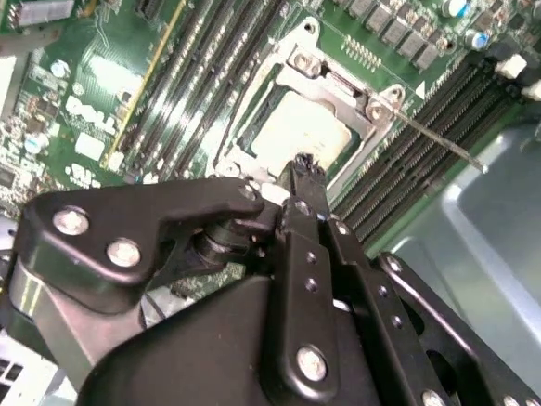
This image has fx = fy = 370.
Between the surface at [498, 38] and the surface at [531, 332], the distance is 13.5cm.
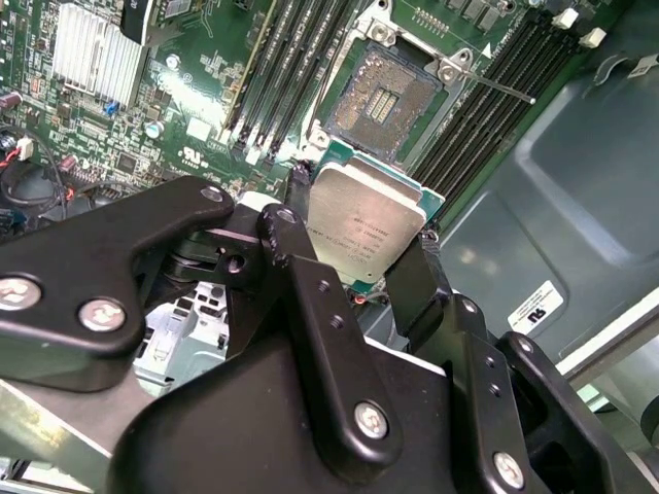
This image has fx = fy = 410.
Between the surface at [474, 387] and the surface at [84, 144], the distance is 28.0cm.
